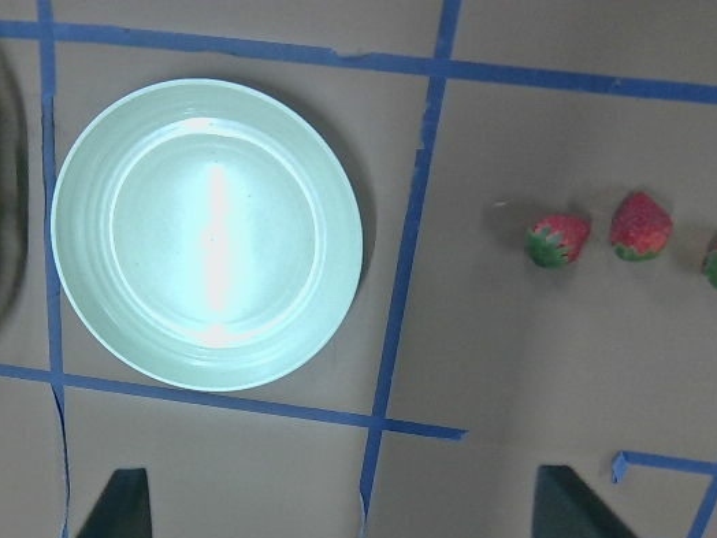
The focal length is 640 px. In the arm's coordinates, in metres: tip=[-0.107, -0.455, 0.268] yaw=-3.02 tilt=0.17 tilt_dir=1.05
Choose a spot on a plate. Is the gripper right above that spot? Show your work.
Plate: at (208, 229)
Where the gripper would land: (361, 254)
Gap right in the picture ~ -0.098 m
Gap up in the picture ~ 0.013 m
Picture right, in the arm's axes = (cos(yaw), sin(yaw)) = (cos(-3.02), sin(-3.02)) = (-0.993, -0.121)
Picture up, in the arm's axes = (-sin(yaw), cos(yaw)) = (0.121, -0.993)
Move = gap right * picture right + gap up * picture up = -0.098 * (-0.993, -0.121) + 0.013 * (0.121, -0.993) = (0.099, -0.001) m
New position = tip + move = (-0.107, -0.455) + (0.099, -0.001) = (-0.008, -0.456) m
Length of the move = sqrt(0.099**2 + (-0.001)**2) = 0.099 m
Lined up (within 0.02 m)? 0.099 >= 0.02, so no
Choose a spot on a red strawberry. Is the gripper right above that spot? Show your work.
Red strawberry: at (641, 226)
Where the gripper would land: (361, 254)
Gap right in the picture ~ 0.157 m
Gap up in the picture ~ 0.019 m
Picture right, in the arm's axes = (cos(yaw), sin(yaw)) = (cos(-3.02), sin(-3.02)) = (-0.993, -0.121)
Picture up, in the arm's axes = (-sin(yaw), cos(yaw)) = (0.121, -0.993)
Move = gap right * picture right + gap up * picture up = 0.157 * (-0.993, -0.121) + 0.019 * (0.121, -0.993) = (-0.154, -0.038) m
New position = tip + move = (-0.107, -0.455) + (-0.154, -0.038) = (-0.261, -0.493) m
Length of the move = sqrt((-0.154)**2 + (-0.038)**2) = 0.159 m
Lined up (within 0.02 m)? 0.159 >= 0.02, so no
